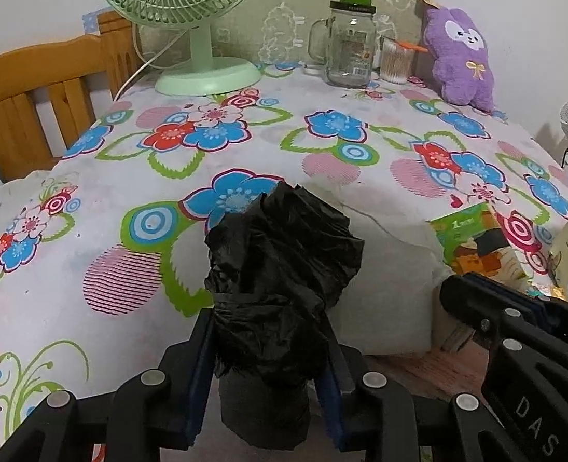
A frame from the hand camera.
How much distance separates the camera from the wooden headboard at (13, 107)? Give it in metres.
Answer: That's 0.504 m.
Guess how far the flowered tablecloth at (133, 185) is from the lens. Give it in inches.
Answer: About 10.2 in.
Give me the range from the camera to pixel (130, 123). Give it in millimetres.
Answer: The camera is 355 mm from pixel (130, 123).
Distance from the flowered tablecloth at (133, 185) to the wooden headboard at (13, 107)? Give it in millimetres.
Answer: Estimated: 606 mm.
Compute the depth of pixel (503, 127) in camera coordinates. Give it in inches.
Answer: Roughly 16.9 in.
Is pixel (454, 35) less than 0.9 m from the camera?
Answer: Yep.
